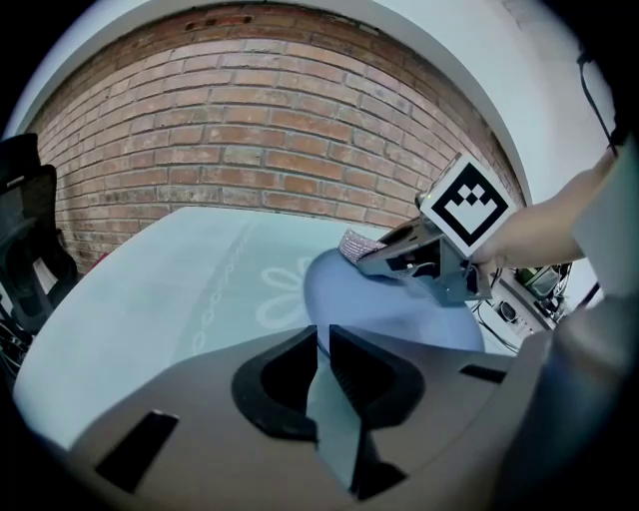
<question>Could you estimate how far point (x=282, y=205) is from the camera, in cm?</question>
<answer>Around 44.0 cm.</answer>
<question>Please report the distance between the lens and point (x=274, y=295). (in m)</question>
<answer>I'd say 0.170 m.</answer>
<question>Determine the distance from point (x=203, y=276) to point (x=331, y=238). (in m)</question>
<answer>I'd say 0.270 m.</answer>
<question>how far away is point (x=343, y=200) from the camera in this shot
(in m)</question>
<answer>That's 0.471 m.</answer>
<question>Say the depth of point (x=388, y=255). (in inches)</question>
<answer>The camera is 6.7 in from point (x=388, y=255).</answer>
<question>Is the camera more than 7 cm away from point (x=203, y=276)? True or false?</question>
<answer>true</answer>
